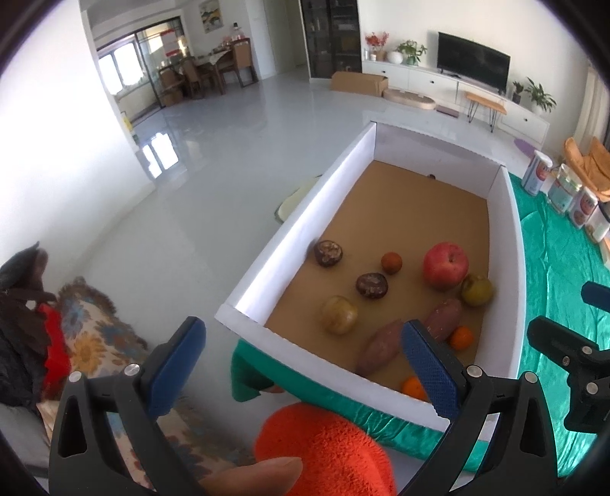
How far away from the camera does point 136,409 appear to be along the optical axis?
0.04m

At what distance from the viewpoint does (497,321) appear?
0.718 feet

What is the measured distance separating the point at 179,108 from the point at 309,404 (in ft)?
14.63

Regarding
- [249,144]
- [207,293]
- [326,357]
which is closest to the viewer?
[326,357]

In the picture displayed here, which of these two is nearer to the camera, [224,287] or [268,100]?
[224,287]

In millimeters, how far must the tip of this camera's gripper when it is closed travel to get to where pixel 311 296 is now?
202

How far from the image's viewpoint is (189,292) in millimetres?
995

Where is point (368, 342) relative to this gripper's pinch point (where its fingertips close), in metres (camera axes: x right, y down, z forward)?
(0.081, 0.074, 0.134)

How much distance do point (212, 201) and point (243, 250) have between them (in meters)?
0.48

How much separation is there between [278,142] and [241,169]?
411 mm

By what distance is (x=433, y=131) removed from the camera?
1.62 m

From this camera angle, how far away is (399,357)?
260mm

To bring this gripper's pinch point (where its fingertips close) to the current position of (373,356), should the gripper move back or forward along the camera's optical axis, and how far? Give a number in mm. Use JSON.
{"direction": "forward", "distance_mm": 111}

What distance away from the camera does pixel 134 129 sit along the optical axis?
10.042ft

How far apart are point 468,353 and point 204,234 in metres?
1.25

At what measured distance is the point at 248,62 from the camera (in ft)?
9.41

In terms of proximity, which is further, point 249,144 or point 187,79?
point 187,79

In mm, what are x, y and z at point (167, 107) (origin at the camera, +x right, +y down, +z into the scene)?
(-2700, -2902, 3472)

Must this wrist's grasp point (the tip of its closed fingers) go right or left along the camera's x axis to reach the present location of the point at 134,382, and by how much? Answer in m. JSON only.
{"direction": "left", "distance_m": 0.054}

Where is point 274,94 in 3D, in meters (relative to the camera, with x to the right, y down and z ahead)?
(-0.365, -2.067, 2.556)

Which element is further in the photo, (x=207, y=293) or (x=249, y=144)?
(x=249, y=144)

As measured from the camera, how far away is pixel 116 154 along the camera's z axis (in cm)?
111.1

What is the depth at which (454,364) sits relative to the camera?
66 mm

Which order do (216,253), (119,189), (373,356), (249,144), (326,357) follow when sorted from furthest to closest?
(249,144)
(119,189)
(216,253)
(326,357)
(373,356)

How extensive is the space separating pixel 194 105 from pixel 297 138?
2.62m

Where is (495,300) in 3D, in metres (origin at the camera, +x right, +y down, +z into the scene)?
(0.275, 0.068, 0.247)

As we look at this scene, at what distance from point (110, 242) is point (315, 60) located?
126.52 inches
